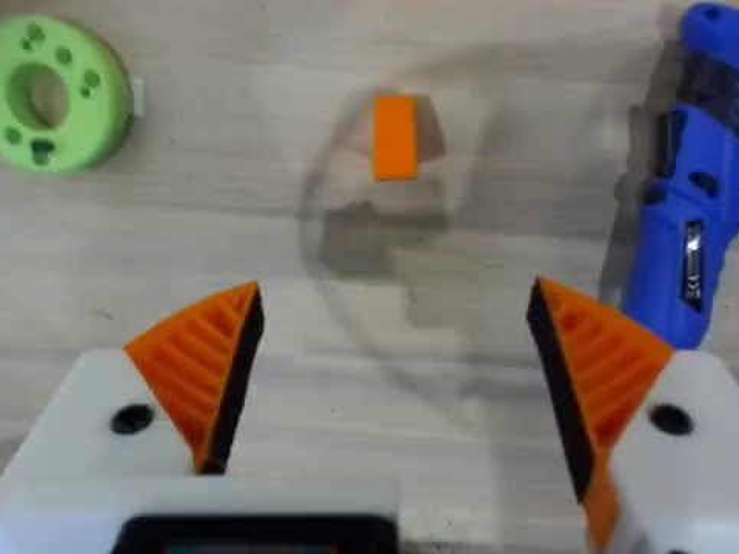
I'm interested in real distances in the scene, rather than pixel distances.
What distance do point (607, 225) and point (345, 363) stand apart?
18.7 cm

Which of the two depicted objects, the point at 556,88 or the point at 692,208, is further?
the point at 556,88

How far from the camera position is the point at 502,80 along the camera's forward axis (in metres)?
0.320

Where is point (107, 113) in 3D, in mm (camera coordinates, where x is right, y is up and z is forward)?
(-149, 93, 323)

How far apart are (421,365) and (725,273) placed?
0.197m

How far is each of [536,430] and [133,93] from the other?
1.093 ft

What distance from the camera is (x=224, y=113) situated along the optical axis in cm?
33.8

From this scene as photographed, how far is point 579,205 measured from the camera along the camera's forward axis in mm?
335

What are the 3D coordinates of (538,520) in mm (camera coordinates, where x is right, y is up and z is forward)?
(120, -173, 398)

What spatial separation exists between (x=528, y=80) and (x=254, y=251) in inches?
7.65

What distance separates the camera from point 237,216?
1.160ft

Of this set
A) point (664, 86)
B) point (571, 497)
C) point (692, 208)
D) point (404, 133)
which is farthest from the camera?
point (571, 497)

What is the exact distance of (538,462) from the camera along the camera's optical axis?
0.384 meters

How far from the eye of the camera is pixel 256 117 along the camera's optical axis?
33.7cm

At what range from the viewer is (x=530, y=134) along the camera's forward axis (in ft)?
1.072

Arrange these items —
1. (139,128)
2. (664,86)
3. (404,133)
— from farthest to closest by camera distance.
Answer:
(139,128) → (664,86) → (404,133)

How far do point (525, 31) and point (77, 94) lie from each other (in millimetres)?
256

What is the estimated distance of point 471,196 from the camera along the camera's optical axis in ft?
1.111

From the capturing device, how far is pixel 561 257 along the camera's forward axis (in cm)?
34.4

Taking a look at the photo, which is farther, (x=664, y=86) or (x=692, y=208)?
(x=664, y=86)

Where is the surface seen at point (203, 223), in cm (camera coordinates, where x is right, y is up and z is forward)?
(-10.4, 3.4, 35.7)

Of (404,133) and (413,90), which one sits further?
(413,90)

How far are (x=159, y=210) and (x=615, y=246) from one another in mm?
283
